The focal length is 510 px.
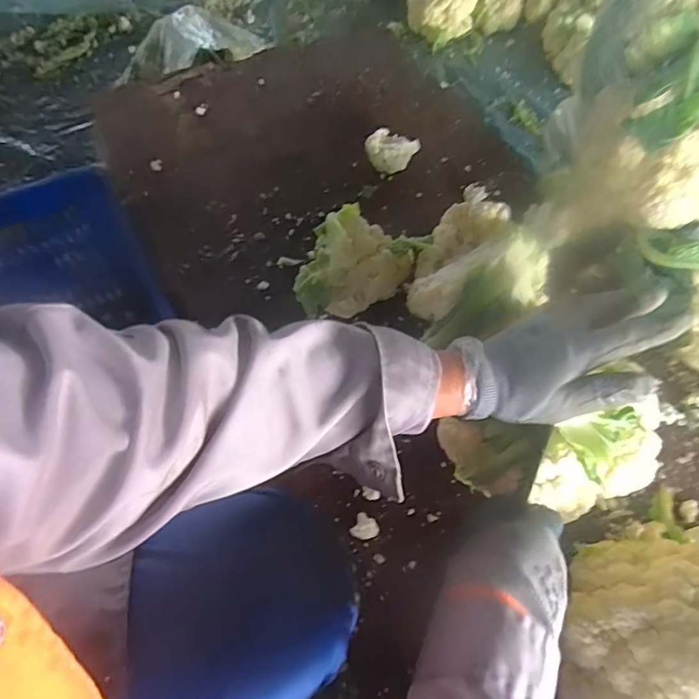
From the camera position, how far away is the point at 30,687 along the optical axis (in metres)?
0.17

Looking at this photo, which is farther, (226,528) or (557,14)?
(557,14)

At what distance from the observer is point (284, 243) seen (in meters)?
0.64

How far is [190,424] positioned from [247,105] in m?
0.61

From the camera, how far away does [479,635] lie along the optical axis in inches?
11.03

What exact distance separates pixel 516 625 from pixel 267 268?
46.6 centimetres

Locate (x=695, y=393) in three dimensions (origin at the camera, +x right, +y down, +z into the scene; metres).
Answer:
(0.387, 0.049, 0.570)

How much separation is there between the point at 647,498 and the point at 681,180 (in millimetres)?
306

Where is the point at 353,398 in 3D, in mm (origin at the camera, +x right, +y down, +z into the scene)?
(3, 33, 339)

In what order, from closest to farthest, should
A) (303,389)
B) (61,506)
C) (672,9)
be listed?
(61,506), (303,389), (672,9)

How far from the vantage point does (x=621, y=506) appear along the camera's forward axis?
510 millimetres

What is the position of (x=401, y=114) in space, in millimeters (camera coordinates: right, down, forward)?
(75, -340, 735)

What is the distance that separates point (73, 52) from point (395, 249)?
1.15 m

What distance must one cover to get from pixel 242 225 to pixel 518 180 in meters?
0.38

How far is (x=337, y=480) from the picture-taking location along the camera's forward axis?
0.52 meters

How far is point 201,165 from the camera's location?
70.2 cm

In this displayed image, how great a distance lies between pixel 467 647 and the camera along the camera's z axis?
10.94 inches

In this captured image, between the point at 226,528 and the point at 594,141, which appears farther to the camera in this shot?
the point at 594,141

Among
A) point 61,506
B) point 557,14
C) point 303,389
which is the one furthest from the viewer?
point 557,14

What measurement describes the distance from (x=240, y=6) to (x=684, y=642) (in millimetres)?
1485

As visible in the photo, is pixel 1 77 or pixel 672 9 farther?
pixel 1 77

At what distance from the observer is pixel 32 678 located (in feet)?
0.57

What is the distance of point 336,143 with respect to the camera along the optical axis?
71.6 centimetres
